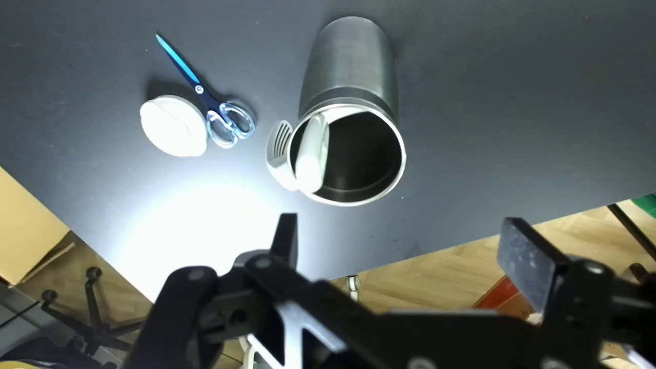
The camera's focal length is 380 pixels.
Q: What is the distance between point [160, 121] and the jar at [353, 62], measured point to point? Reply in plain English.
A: That's roughly 0.316 m.
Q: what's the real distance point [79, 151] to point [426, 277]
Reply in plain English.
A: 1.549 m or so.
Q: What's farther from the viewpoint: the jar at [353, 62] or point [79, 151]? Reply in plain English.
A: I'd go with point [79, 151].
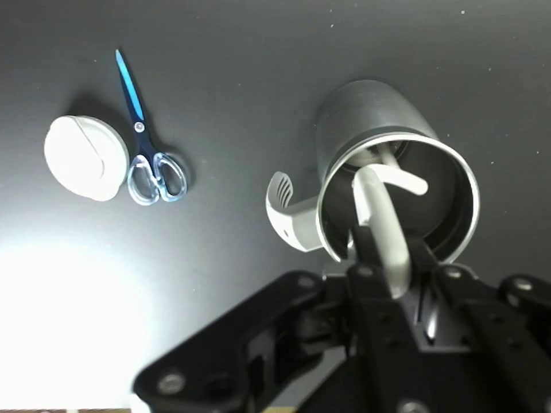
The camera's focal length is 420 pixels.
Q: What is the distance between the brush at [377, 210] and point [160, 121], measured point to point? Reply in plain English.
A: That's roughly 0.348 m.
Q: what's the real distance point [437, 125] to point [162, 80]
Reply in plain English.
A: 0.286 m or so.
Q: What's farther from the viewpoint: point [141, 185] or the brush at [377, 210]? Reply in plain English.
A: I'd go with point [141, 185].
